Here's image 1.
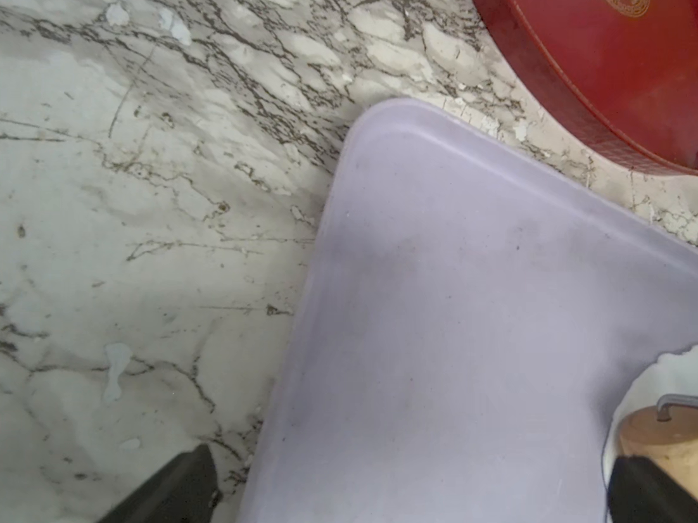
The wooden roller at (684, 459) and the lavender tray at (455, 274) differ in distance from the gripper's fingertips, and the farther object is the wooden roller.
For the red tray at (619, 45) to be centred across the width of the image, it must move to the left.
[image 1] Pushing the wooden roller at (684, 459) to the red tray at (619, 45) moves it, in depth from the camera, farther
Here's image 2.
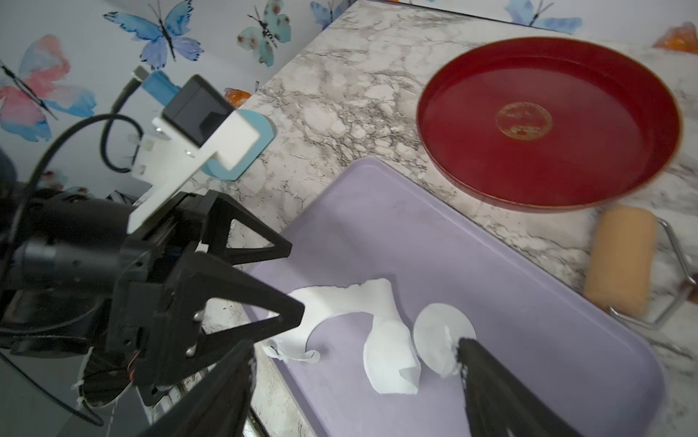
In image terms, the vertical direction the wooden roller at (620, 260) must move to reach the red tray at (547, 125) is up.
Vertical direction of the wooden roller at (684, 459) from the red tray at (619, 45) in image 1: down
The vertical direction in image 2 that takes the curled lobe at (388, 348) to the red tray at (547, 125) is up.
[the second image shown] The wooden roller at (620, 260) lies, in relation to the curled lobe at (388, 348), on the right side of it in the image.
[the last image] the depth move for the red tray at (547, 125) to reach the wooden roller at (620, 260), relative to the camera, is closer
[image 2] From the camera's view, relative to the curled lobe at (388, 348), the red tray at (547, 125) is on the right.
